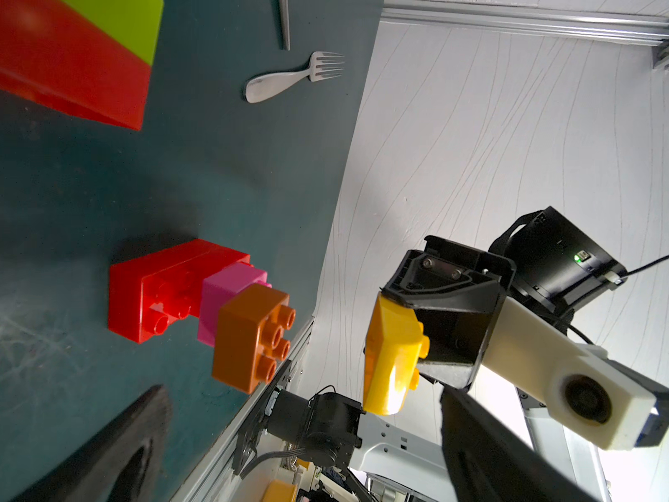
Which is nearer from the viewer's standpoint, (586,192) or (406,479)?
(406,479)

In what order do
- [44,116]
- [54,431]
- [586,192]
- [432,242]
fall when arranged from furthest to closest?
[586,192]
[432,242]
[54,431]
[44,116]

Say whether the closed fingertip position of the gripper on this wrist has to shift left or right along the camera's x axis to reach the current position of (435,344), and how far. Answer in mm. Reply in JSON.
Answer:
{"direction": "right", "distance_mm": 82}

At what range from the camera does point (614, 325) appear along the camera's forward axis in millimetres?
659

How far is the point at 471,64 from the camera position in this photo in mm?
663

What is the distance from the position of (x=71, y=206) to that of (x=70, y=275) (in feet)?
0.086

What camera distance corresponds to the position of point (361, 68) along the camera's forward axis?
0.555m

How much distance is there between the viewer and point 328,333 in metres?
0.739

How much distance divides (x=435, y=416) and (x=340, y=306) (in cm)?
34.0

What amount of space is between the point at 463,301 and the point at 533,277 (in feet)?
0.311

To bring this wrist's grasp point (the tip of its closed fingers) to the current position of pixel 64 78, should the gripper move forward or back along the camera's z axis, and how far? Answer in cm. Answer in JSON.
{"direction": "back", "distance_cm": 3.8}

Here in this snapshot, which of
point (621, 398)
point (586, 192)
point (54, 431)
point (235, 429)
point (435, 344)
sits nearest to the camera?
point (54, 431)

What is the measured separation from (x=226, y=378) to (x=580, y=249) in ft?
0.849

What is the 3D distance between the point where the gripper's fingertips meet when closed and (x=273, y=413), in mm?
407

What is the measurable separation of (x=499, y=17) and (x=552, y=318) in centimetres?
66.2

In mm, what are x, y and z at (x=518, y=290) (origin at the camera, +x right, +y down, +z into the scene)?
(152, 30, 252)

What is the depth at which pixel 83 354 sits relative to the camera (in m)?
0.116

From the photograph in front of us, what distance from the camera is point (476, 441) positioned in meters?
0.086

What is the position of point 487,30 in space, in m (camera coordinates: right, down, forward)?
(0.340, -0.465, 0.655)

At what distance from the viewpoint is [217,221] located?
0.194 metres

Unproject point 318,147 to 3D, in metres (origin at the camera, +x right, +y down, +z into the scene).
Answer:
(-0.025, -0.139, 0.396)

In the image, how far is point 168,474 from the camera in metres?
0.218

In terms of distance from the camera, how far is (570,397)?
0.591 feet

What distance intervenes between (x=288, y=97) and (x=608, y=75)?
0.747 m

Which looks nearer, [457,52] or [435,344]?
[435,344]

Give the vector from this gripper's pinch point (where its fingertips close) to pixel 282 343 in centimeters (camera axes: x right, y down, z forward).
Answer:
(-1.6, -0.6, 3.7)

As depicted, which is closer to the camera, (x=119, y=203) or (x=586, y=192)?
(x=119, y=203)
